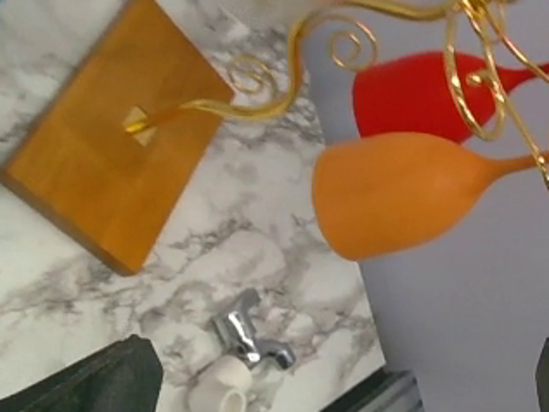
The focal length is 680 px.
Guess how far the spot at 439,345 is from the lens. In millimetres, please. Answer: 779 mm
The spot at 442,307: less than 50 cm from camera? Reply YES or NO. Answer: NO
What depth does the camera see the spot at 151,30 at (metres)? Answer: 0.607 m
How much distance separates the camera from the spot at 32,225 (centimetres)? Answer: 51.3 cm
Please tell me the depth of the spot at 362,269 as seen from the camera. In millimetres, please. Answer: 811 mm
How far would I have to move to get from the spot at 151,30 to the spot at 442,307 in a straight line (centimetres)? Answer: 42.6 cm
